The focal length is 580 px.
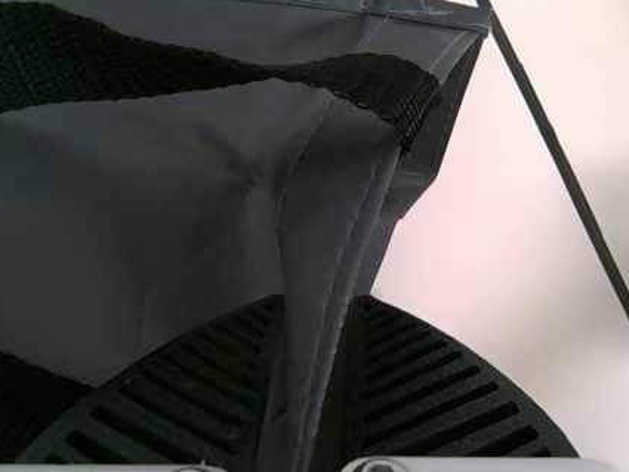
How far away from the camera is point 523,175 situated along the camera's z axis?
0.50m

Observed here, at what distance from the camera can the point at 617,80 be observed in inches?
23.81

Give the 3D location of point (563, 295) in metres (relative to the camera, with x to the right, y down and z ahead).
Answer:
(0.213, 0.050, 0.477)

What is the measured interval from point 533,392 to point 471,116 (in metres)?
0.24

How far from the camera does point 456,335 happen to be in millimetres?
423

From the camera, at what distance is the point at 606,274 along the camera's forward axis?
50.5 centimetres

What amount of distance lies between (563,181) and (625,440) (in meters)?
0.23

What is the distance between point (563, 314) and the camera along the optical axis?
1.542 ft

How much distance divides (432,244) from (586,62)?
311mm

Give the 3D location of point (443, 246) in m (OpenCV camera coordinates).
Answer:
(0.100, 0.008, 0.443)

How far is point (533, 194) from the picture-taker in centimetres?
50.0

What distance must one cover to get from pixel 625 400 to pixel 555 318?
96mm

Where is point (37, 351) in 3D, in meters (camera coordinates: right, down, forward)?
(-0.117, 0.049, 0.251)

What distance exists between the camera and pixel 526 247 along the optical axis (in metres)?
0.48

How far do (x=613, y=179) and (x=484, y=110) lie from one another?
16.0 centimetres

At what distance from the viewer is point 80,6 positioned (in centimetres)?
30.1

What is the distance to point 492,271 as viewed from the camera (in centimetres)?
45.5

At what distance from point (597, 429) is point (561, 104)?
30.7cm
